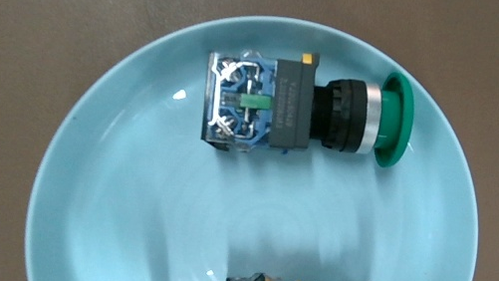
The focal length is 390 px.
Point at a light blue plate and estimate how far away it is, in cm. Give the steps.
Position in the image: (144, 215)
Endpoints: (28, 214), (475, 214)
Size in pixels = 475 - 28 = 447 px
True size ≈ 18.1 cm
Depth = focal length · true size / size in pixels = 390 · 18.1 / 447 = 15.8 cm
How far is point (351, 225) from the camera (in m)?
0.179
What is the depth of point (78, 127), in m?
0.145
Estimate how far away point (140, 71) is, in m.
0.149
